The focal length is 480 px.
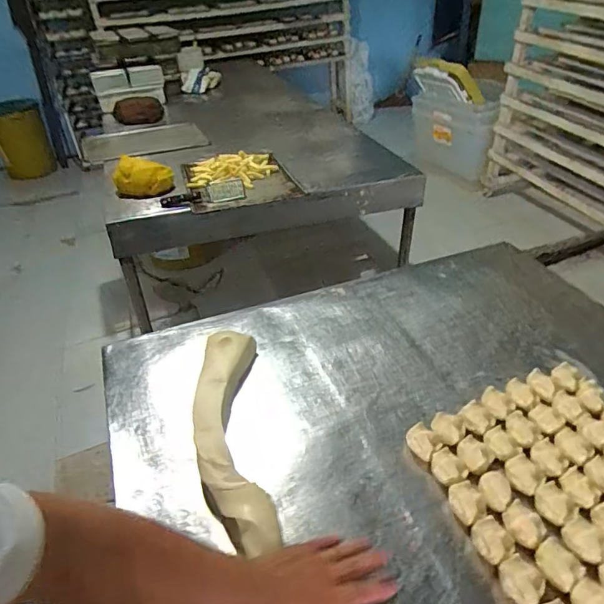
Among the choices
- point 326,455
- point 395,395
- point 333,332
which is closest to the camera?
point 326,455

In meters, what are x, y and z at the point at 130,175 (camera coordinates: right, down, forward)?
(-0.523, -0.386, 1.461)

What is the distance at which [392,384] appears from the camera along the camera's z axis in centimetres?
84.5

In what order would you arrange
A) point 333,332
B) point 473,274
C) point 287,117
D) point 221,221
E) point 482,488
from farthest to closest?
point 287,117 > point 221,221 > point 473,274 > point 333,332 > point 482,488

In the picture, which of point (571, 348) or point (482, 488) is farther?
point (571, 348)

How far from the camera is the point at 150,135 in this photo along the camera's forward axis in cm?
218.6

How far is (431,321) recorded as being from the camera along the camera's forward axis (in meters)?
0.962

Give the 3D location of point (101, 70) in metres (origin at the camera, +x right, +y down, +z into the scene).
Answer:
(-1.049, -1.209, 2.500)

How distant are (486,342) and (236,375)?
47.3cm

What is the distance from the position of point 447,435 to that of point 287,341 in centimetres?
34.0

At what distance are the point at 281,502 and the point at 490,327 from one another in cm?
53.5

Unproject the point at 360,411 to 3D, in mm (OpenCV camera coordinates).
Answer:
(99, 183, 799)

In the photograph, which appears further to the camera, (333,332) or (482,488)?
(333,332)

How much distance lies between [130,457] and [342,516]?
13.27 inches

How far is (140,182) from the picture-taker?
146.0 cm

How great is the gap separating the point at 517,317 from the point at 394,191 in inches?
29.39

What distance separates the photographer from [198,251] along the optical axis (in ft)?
8.447

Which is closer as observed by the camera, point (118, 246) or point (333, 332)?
point (333, 332)

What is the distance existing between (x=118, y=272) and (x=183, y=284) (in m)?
0.398

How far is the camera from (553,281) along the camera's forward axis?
40.99 inches

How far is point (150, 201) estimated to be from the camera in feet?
4.611

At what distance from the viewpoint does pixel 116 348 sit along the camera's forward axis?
909 millimetres

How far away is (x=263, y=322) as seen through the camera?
3.132 ft
